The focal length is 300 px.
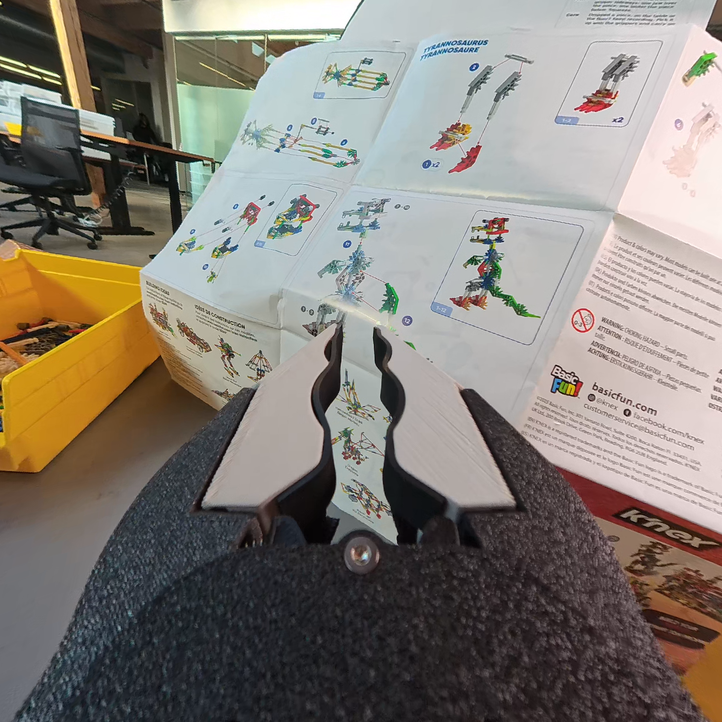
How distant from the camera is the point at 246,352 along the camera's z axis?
28.1 cm

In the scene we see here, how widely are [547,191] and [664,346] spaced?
11.6cm

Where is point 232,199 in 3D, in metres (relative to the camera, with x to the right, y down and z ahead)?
(-0.134, -0.169, 0.315)

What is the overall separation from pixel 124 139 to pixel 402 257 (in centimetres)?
345.6

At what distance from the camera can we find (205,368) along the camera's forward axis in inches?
12.84

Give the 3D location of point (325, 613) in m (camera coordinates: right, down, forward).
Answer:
(-0.005, 0.038, 0.045)

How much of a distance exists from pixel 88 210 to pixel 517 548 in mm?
5108

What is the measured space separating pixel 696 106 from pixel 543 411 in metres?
0.212

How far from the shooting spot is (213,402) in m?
0.358

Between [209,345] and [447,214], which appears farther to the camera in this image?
[209,345]

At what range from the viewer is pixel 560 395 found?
17.6cm

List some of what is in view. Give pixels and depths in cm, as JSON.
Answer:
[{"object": "upright folded instruction sheet", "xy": [430, 156], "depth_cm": 23.2}, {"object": "yellow bin", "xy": [78, 371], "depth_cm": 27.4}]

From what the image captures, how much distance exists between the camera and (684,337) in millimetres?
175

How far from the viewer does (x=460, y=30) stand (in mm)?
250

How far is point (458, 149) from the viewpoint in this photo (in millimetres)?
223

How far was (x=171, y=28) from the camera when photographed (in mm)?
4265

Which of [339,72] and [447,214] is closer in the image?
[447,214]

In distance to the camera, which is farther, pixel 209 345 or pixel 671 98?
pixel 209 345
